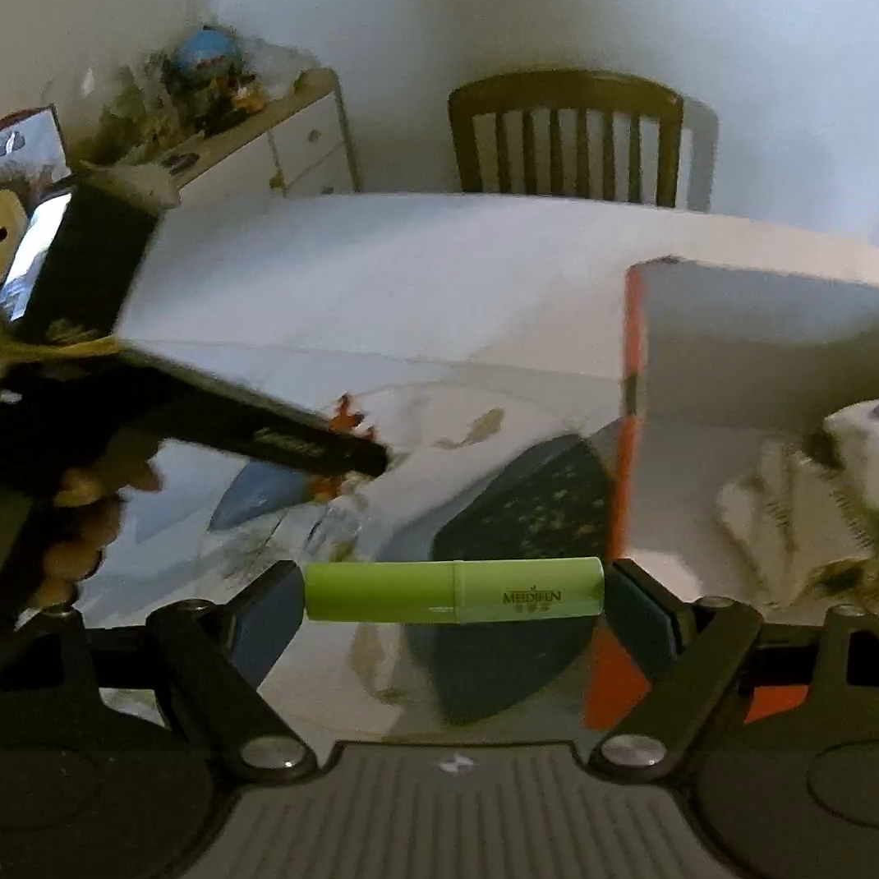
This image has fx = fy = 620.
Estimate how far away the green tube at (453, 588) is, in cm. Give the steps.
True span ~ 1.6 cm
Edge pixels: (453, 561), (454, 624)
Span in the image = sqrt((454 - 453)**2 + (624 - 561)**2) = 63 px
Distance = focal length * true span / span in the image = 620 * 1.6 / 63 = 15.7 cm
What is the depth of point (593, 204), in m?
0.614
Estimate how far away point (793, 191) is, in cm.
111.6
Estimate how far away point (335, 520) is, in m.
0.350
